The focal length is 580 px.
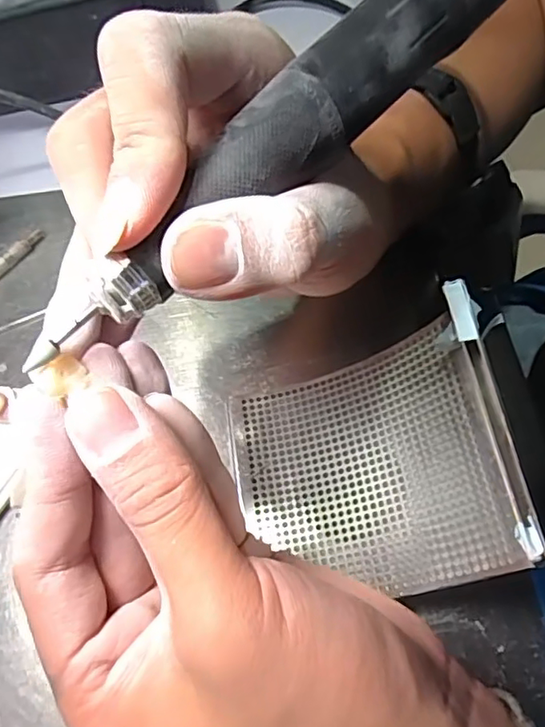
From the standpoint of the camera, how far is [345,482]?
0.240 metres

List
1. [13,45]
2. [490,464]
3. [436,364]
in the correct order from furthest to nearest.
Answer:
[13,45] > [436,364] > [490,464]

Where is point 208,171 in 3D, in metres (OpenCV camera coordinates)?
(-0.015, -0.044, 0.140)

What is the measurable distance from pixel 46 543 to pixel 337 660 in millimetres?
72

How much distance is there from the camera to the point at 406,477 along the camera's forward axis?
0.227m

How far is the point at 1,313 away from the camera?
0.995 ft

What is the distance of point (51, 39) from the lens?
0.334m

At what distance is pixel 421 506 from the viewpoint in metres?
0.219

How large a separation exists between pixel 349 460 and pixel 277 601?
123mm

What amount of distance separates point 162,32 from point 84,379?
0.258 ft

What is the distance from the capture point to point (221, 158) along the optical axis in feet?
0.463

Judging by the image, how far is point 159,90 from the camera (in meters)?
0.128

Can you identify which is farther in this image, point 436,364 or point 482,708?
point 436,364

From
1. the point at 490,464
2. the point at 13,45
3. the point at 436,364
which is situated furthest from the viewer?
the point at 13,45

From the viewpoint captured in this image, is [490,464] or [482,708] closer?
[482,708]

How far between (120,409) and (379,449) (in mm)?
132

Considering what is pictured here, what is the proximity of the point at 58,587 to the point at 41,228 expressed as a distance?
24.2 cm

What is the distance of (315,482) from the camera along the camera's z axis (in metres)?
0.245

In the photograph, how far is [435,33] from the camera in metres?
0.159

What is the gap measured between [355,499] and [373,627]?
0.102 metres

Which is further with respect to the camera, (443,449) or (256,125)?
(443,449)

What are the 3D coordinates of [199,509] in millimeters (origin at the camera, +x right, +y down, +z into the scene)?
(-17, 35, 132)

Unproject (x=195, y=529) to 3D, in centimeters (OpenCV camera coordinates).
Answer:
(-1.7, 3.9, 12.9)
